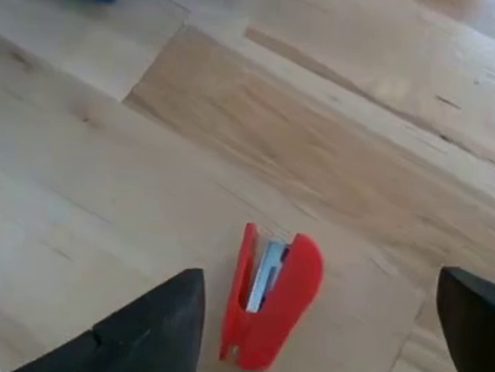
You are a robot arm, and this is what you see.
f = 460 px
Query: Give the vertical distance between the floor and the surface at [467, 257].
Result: 0.0 cm
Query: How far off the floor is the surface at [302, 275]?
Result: 1.5 cm
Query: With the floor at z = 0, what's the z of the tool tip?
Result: 3.2 cm
